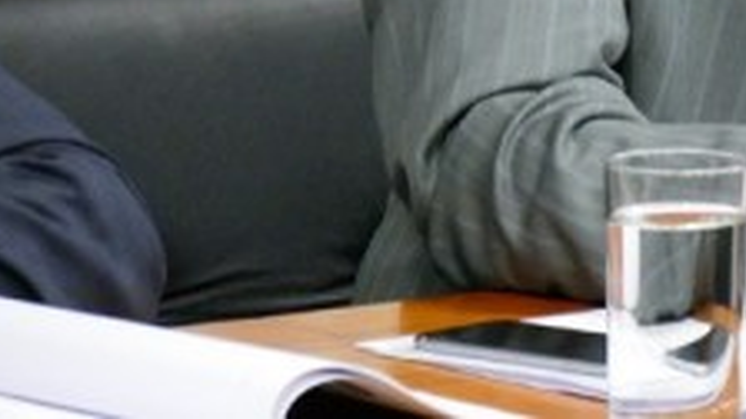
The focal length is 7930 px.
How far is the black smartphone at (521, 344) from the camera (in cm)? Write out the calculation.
Edges: (415, 335), (606, 356)
Real size across the view ≈ 9.2 cm
Apparent size = √((606 − 415)² + (356 − 335)²) = 192 px
Depth = focal length × real size / apparent size = 7930 × 9.2 / 192 = 380.0 cm
